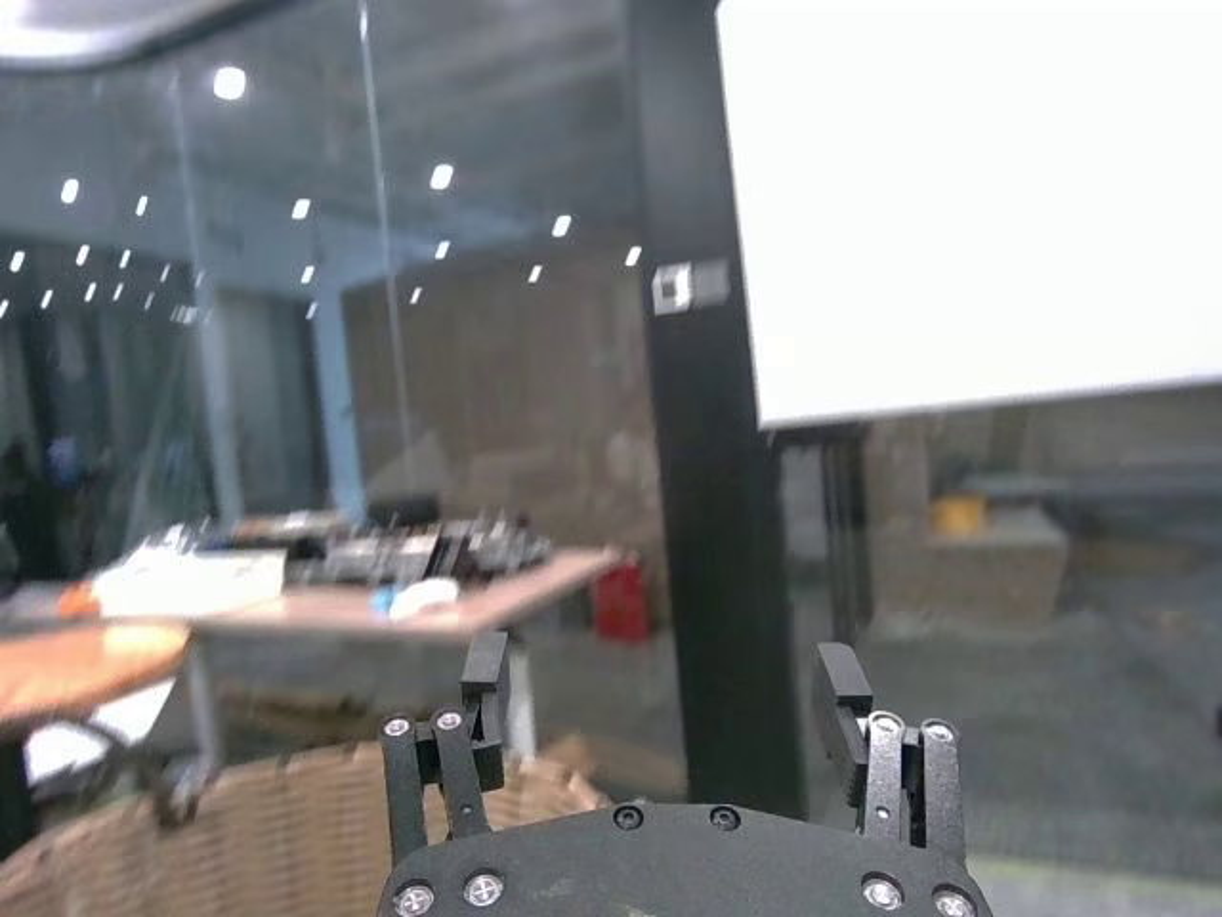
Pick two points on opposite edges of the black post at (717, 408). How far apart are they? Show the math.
Actual size ≈ 24.4 cm
Opposite edges: (655, 414), (754, 405)
Apparent size = sqrt((754 - 655)^2 + (414 - 405)^2) = 99 px
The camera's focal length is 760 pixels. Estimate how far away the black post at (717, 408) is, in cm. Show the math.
Distance from the camera = focal length * actual size / apparent size = 760 * 24.4 / 99 = 187.3 cm
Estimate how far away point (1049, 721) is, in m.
1.627
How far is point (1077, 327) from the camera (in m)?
1.491
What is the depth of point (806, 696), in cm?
184.1
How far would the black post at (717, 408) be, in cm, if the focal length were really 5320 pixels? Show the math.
Distance from the camera = focal length * actual size / apparent size = 5320 * 24.4 / 99 = 1311.2 cm
